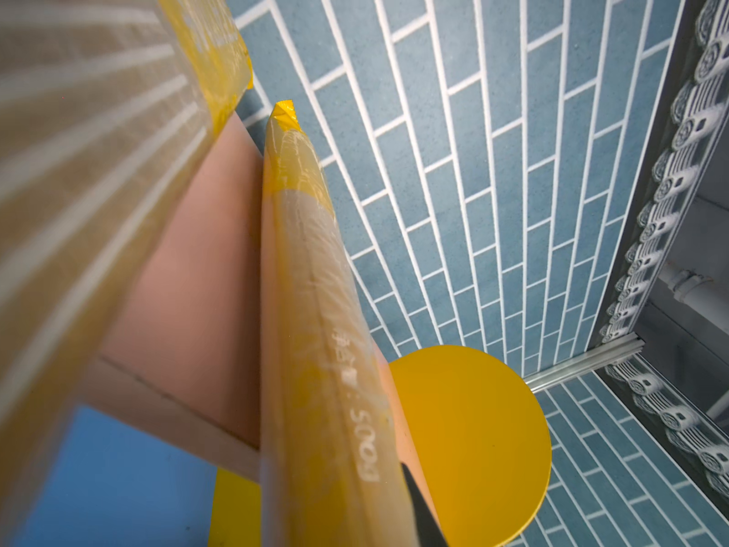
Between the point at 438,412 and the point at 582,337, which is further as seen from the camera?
the point at 582,337

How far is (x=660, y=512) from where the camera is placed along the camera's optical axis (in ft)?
1.85

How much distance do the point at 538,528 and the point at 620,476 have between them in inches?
7.69

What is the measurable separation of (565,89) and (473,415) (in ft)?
1.13

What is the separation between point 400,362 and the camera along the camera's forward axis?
400 mm

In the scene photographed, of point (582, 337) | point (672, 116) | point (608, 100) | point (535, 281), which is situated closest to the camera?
point (608, 100)

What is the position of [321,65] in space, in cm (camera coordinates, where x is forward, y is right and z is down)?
(29.3, -4.0, -17.5)

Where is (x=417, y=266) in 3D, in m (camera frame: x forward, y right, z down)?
(0.465, 0.078, -0.006)

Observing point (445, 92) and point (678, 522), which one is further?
point (678, 522)

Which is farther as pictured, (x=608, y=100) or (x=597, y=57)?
(x=608, y=100)

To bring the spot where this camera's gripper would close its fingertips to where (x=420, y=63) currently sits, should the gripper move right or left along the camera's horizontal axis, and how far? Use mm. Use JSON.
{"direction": "right", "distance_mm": 57}

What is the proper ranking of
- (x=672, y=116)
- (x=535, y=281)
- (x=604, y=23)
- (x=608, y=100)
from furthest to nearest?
(x=535, y=281)
(x=672, y=116)
(x=608, y=100)
(x=604, y=23)

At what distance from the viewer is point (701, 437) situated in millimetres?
613

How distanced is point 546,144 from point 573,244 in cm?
19.6

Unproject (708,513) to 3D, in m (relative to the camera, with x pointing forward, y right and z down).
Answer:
(0.543, 0.620, 0.401)

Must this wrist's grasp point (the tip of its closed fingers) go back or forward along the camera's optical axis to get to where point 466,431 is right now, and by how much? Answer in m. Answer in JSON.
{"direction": "forward", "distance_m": 0.225}

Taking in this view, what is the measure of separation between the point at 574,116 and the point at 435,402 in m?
0.35

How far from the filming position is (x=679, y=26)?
0.35 meters

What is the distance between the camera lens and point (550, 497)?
63.3 centimetres

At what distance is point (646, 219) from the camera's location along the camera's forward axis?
1.677 ft

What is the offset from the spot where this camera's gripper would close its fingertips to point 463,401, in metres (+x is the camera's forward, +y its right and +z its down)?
(0.247, 0.114, 0.076)

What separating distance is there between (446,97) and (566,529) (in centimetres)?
76.7

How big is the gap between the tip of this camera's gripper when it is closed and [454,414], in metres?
0.28

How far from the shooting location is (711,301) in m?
1.86

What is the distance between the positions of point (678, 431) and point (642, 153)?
56.6 centimetres

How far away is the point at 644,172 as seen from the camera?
45.3 centimetres

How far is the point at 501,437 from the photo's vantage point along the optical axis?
0.30m
